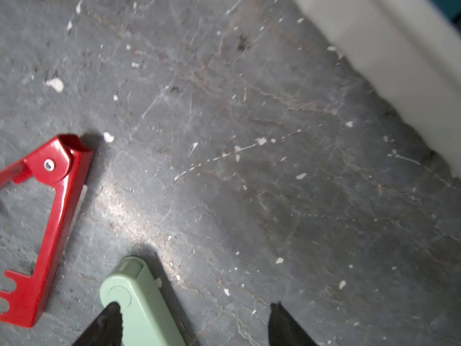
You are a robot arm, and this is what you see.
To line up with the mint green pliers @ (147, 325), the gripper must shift left.
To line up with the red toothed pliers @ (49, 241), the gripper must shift left.
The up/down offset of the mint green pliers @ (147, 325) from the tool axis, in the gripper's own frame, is 6 cm down.
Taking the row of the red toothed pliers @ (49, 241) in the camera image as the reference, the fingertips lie below it.
